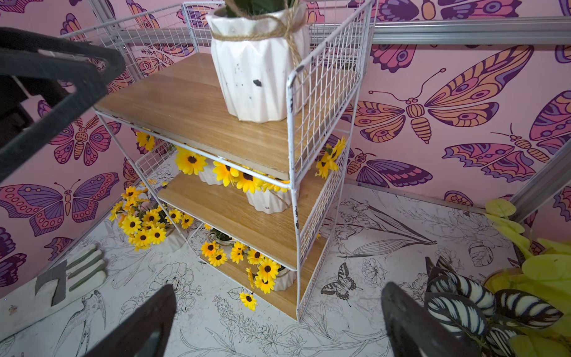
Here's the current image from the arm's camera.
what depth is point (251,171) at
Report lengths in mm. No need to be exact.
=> Point (251,171) has a depth from the camera of 175 mm.
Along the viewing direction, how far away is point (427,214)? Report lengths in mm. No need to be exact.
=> Along the camera's viewing axis, point (427,214) is 594 mm out.
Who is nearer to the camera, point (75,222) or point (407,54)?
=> From the camera's viewpoint, the closer of point (75,222) and point (407,54) is point (407,54).
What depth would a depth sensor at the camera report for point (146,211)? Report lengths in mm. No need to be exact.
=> From where the picture was taken, point (146,211) is about 507 mm away.
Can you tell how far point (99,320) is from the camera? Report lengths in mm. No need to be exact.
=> The range from the camera to point (99,320) is 475 mm.
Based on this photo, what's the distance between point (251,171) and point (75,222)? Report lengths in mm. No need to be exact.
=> The segment joining point (251,171) and point (75,222) has a length of 842 mm.
